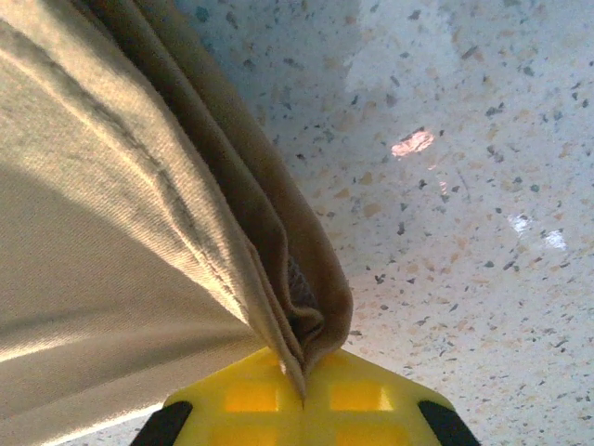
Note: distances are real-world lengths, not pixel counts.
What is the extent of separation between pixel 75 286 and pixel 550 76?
4.88 inches

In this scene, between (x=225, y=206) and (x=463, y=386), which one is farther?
(x=463, y=386)

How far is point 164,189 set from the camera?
0.255 ft

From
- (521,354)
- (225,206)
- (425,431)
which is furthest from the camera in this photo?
(521,354)

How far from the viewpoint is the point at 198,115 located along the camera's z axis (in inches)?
2.85

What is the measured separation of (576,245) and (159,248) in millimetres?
111

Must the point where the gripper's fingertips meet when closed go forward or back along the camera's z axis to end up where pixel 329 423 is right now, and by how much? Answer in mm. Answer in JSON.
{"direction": "back", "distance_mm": 36}

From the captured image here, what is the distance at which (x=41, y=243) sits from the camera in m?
0.090

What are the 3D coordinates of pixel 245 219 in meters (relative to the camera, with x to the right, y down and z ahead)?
(-0.012, -0.002, 0.086)

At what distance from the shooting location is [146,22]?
0.065 metres

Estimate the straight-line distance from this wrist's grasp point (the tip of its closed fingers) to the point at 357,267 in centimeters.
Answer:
2.8

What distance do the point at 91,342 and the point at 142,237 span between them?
0.045 metres

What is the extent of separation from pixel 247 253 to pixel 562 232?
0.272 ft

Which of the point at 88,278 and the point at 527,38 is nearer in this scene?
the point at 527,38

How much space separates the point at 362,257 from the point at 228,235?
1.47 inches

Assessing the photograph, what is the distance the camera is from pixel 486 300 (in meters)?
0.108

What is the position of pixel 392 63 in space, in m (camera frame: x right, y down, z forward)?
(0.018, -0.032, 0.071)

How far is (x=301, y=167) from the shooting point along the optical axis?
8.2 centimetres

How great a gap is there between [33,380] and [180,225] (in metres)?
0.088

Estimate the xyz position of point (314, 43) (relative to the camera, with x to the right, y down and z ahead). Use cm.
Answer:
(0.3, -3.5, 6.8)

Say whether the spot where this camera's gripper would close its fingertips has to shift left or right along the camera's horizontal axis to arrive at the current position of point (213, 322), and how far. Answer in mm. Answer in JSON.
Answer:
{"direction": "left", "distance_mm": 26}

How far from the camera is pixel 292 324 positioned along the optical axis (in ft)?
0.317

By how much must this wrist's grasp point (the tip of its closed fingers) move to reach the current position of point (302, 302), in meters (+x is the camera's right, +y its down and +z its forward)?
(0.000, -0.014, 0.005)

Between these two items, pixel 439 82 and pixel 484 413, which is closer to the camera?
pixel 439 82

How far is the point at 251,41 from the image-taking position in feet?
0.223

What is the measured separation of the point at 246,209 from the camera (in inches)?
3.32

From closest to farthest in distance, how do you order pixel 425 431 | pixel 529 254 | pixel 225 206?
pixel 425 431 < pixel 225 206 < pixel 529 254
